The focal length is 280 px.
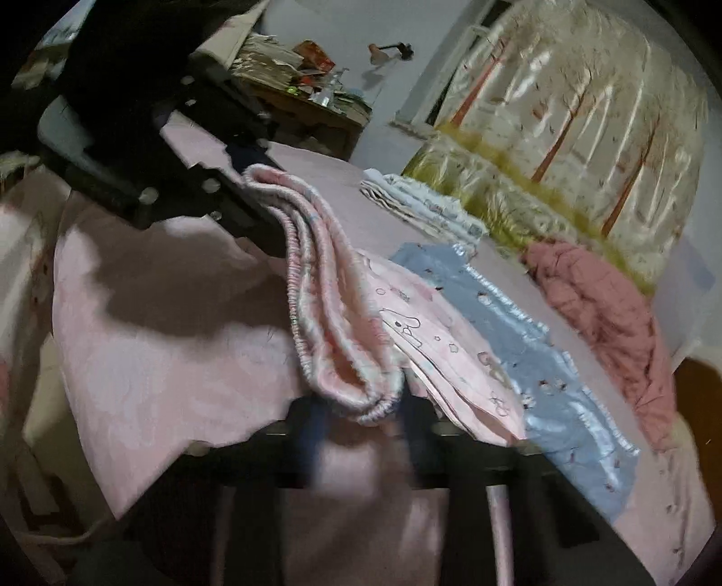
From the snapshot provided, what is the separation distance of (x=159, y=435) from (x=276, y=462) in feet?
0.23

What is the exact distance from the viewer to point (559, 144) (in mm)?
953

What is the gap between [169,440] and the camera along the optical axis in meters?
0.09

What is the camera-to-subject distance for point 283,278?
0.23m

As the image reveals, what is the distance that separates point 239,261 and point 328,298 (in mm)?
135

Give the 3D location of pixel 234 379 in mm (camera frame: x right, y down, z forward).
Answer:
(-68, 40, 134)

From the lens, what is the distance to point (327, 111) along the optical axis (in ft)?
4.10

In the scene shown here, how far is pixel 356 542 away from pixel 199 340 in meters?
0.14

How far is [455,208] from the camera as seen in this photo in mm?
644

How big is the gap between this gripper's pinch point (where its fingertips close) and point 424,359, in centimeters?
6.8

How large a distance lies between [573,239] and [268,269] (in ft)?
4.48

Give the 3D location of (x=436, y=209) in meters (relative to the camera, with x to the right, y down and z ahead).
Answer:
(0.182, -0.228, 0.626)

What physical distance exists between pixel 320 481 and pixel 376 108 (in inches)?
75.75

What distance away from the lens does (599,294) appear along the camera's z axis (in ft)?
2.45

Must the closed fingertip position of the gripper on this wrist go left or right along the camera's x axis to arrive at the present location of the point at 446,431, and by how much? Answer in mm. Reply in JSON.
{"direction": "right", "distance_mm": 27}

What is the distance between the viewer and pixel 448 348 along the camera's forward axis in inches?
7.77

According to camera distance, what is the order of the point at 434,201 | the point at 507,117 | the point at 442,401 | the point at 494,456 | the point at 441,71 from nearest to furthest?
the point at 494,456, the point at 442,401, the point at 434,201, the point at 507,117, the point at 441,71

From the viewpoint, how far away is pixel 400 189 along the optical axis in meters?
0.65

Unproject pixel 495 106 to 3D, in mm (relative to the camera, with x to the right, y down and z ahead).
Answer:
(655, -967, 980)

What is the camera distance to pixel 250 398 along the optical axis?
0.13m

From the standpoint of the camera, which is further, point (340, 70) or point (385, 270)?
point (340, 70)

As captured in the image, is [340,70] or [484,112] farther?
[340,70]

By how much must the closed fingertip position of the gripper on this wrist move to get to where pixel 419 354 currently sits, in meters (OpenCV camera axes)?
(0.039, -0.002, 0.055)

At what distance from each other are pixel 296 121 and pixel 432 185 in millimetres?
839

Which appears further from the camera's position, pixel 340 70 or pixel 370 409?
pixel 340 70

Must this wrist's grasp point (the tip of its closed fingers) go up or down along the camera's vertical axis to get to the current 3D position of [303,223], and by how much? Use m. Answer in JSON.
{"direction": "up", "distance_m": 0.075}

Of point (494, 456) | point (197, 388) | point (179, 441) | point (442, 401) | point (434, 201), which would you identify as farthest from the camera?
point (434, 201)
